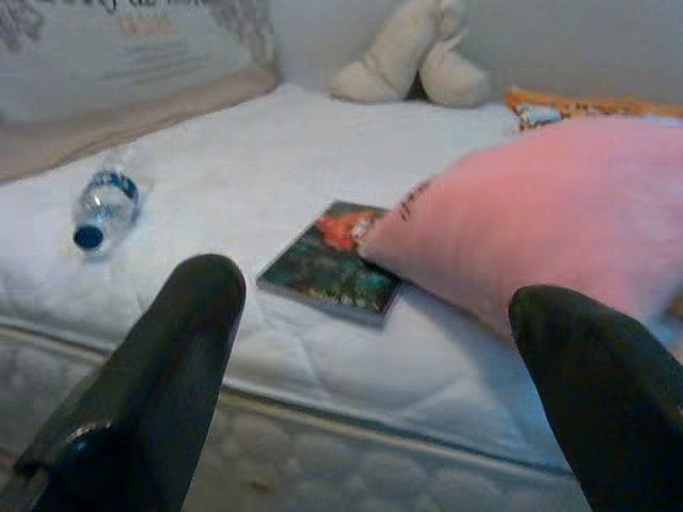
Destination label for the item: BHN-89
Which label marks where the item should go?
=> The item should go to BHN-89.
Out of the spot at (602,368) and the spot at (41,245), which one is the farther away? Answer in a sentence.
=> I'd go with the spot at (41,245).
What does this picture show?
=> It shows a bare white mattress with a clear plastic bottle, a flat dark case or book, and some pillows on it, seen between two dark gripper fingers.
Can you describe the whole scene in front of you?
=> You are facing a bed with a bare white mattress, and your two dark gripper fingers reach in from the bottom of the view. A clear plastic bottle with a blue cap lies on the left, and a flat dark item with an orange-red picture lies near the middle, partly under a pink pillow. At the back there is a cream-coloured plush-looking object against the wall, with a large printed cushion or panel on the left.
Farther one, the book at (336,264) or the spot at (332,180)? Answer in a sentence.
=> It's the spot at (332,180).
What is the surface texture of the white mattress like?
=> It has a quilted, stitched surface.
